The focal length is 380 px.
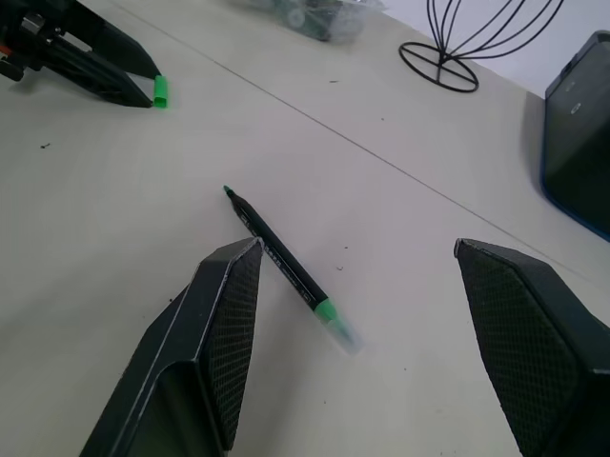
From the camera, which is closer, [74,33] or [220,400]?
[220,400]

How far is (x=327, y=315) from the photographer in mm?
201

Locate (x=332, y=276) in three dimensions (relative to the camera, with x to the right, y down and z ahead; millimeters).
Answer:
(18, 30, 229)

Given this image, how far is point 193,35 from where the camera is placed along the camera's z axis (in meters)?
0.36

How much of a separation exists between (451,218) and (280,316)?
0.590 feet

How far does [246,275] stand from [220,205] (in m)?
0.16

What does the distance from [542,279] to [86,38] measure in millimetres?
323

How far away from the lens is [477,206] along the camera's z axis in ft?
1.09

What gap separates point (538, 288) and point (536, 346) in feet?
0.04

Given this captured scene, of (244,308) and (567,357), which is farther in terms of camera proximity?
(244,308)

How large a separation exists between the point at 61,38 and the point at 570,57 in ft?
2.04

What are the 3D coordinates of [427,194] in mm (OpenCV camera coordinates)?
(107, -28, 318)

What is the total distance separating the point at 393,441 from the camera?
0.17m

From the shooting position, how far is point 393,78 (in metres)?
0.46

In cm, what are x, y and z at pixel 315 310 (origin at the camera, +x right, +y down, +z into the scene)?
(0.7, 4.5, 20.4)

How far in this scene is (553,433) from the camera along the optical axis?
0.198ft

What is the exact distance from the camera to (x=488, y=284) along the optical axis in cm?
8.3

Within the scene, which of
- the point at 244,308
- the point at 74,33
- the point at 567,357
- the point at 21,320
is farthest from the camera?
the point at 74,33

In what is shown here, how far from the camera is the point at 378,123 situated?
36.9cm

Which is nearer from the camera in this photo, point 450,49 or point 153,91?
point 153,91

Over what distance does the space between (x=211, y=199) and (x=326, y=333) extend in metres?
0.11

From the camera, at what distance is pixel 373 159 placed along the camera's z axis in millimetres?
327

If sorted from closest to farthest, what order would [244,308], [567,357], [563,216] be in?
[567,357] < [244,308] < [563,216]
